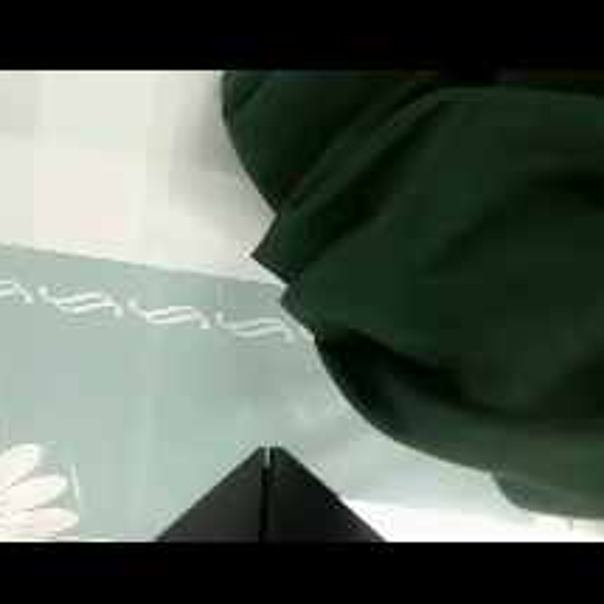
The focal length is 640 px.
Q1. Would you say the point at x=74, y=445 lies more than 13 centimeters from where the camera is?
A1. Yes.

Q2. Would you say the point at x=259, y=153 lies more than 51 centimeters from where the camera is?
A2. No.

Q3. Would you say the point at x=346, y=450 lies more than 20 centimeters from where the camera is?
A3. Yes.

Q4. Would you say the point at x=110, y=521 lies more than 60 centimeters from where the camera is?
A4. No.

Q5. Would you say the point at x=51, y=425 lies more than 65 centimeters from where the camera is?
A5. No.

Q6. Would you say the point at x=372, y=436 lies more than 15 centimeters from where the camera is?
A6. Yes.

